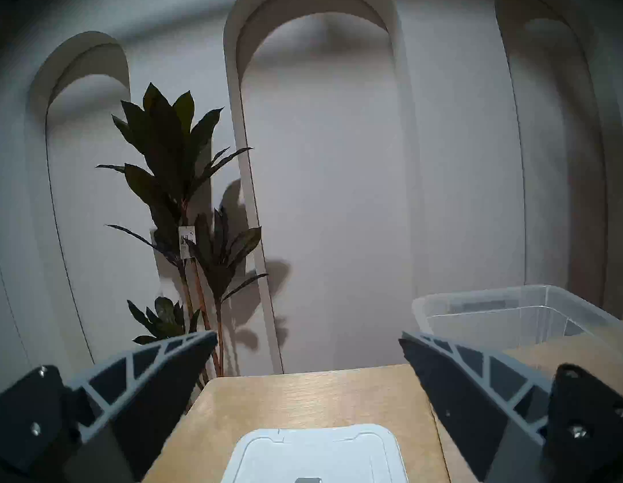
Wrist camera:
Q: Can you tell me which is farther away, the spot at (258, 43) or the spot at (451, 110)?
[A] the spot at (451, 110)
[B] the spot at (258, 43)
A: [B]
Q: How far away does the spot at (120, 302) sit from the point where this was shot?
[A] 1.7 ft
[B] 9.1 ft
[C] 5.2 ft
[D] 2.9 ft
A: [C]
Q: Find the distance between the spot at (277, 165) and the camera.
[A] 1.0 ft
[B] 4.7 ft
[C] 10.3 ft
[D] 2.2 ft
A: [B]
Q: Estimate depth: the spot at (283, 353).
[A] 2.5 ft
[B] 5.2 ft
A: [B]
Q: Is the spot at (314, 184) nearer than 9 ft to the camera or not?
[A] No
[B] Yes
A: [B]
Q: I'd like to know the distance between the spot at (258, 43) and the spot at (314, 184).
[A] 0.4 ft
[B] 1.4 ft
[C] 0.7 ft
[D] 2.6 ft
A: [D]
Q: Estimate the distance between the camera and the spot at (309, 156).
[A] 4.7 ft
[B] 3.1 ft
A: [A]
